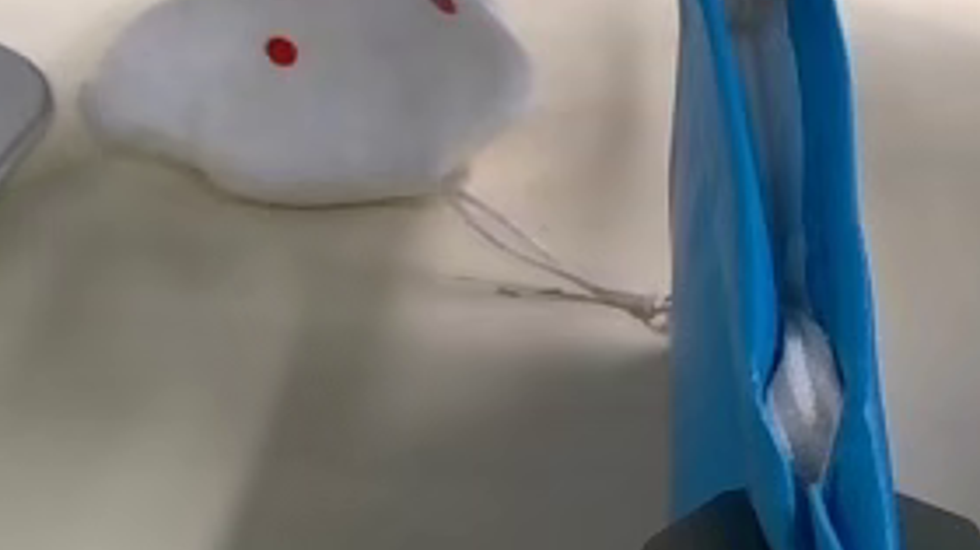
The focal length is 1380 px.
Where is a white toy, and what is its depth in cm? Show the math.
Location: (348, 75)
Edges: (89, 108), (523, 54)
Size in pixels = √((523 - 89)² + (108 - 54)²) = 437 px
Actual size ≈ 9.3 cm
Depth = focal length · actual size / size in pixels = 1380 · 9.3 / 437 = 29.4 cm
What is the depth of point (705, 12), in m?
0.120
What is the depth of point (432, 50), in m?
0.291
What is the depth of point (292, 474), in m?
0.217
